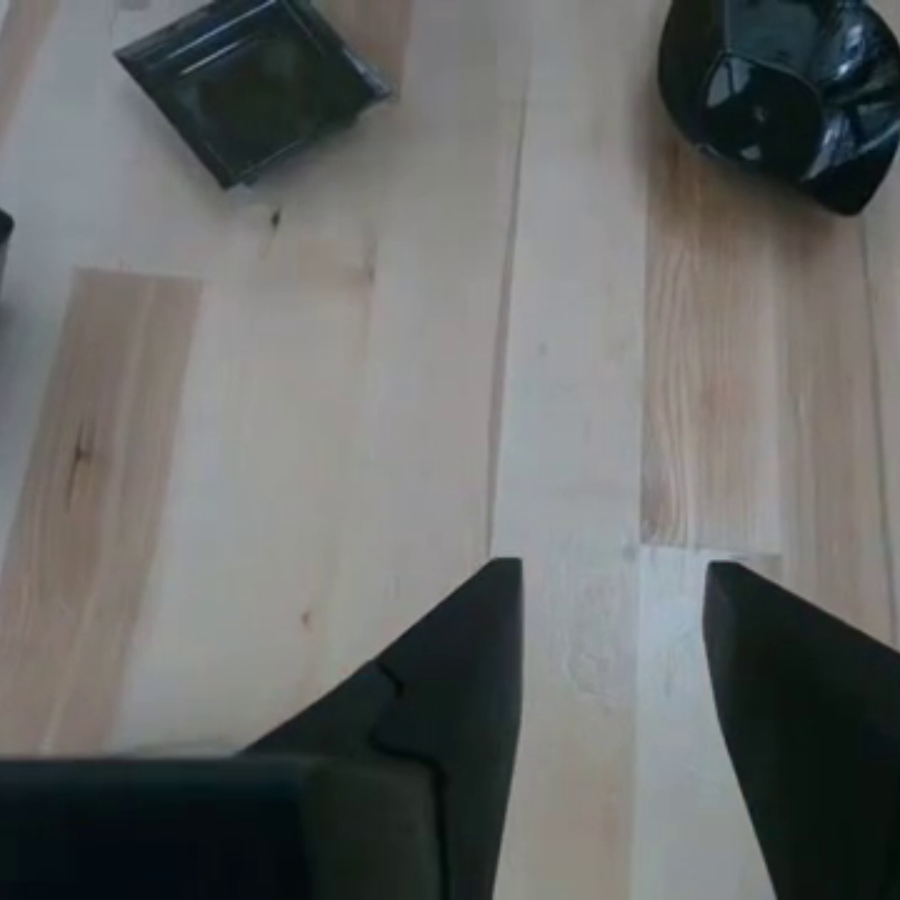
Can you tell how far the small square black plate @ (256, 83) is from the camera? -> 10.4 inches.
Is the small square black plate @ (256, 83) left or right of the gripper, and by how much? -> 4.1 inches to the left.
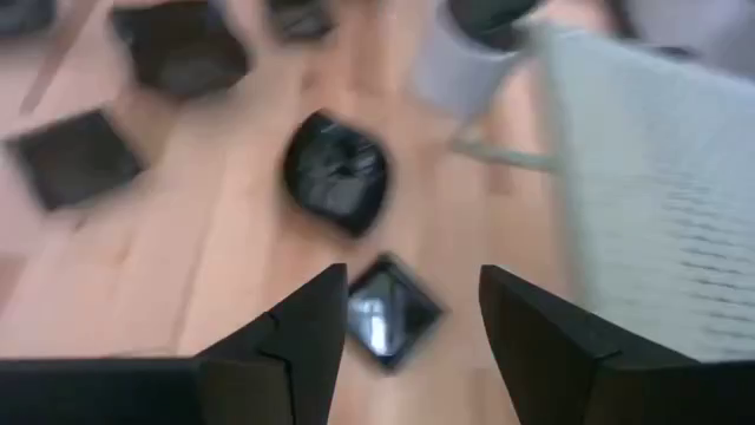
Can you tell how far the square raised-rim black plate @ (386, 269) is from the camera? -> 11.3 inches.
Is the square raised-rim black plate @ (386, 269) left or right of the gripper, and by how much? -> 0.2 inches to the left.
